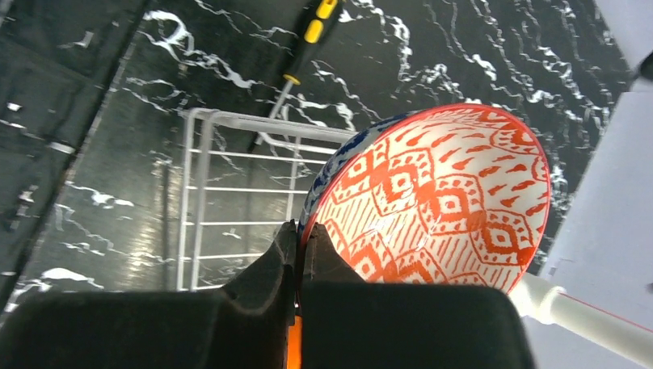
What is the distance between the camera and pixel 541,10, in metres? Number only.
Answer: 0.473
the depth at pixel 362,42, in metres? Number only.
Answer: 0.344
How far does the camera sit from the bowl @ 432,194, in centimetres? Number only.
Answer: 17.7
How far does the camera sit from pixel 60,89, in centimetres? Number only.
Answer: 23.5
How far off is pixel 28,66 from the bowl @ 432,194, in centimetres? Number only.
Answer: 26.5
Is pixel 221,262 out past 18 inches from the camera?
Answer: no
